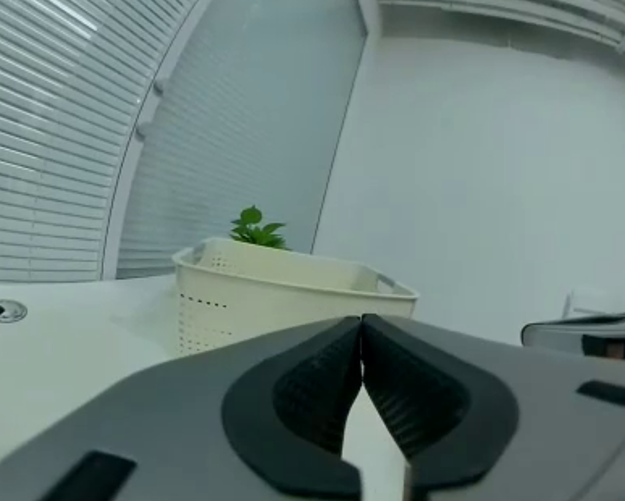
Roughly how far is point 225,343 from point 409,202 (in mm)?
1393

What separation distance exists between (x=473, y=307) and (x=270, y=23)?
1.75m

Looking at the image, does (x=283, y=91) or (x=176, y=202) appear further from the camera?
(x=283, y=91)

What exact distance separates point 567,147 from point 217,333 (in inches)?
81.90

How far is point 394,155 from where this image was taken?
146.1 cm

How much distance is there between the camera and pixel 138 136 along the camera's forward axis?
443mm

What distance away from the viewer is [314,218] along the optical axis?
4.475ft

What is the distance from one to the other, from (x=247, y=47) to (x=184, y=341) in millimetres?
779

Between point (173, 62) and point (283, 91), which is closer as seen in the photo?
point (173, 62)

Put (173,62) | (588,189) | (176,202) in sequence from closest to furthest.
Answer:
(173,62), (176,202), (588,189)

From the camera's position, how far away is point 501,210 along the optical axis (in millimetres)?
1211

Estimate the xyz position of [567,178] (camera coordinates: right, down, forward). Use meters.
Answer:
(1.652, -0.399, 1.011)

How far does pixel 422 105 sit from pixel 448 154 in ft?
1.35

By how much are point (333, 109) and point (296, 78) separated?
16.06 inches

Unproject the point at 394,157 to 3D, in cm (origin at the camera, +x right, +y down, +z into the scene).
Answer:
(53.7, -61.1, 146.1)

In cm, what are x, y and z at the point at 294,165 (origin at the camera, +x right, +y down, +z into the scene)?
(-8.6, -37.0, 103.8)

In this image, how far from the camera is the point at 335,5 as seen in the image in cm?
84.9

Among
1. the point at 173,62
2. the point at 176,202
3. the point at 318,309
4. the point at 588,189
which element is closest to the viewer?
the point at 318,309

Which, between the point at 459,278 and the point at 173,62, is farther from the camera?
the point at 459,278

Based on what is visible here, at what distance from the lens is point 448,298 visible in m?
1.36

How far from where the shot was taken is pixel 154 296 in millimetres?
481

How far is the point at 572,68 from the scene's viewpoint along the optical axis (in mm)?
869

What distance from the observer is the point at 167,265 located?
0.63 meters
